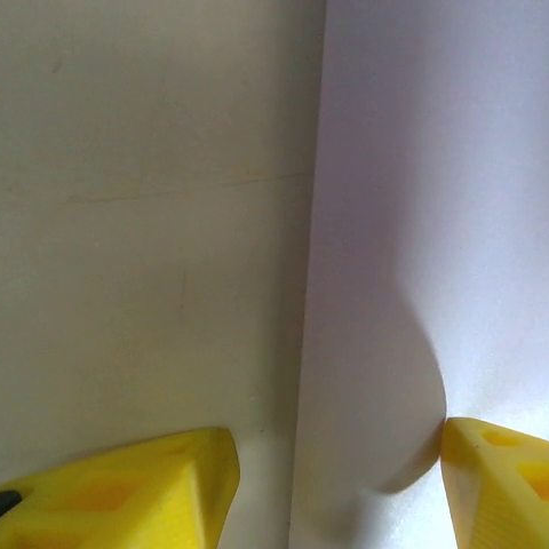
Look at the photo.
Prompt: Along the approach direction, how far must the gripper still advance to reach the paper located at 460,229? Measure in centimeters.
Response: Approximately 2.1 centimeters

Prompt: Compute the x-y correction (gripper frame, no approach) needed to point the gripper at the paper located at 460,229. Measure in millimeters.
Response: Right 27 millimeters, up 39 millimeters

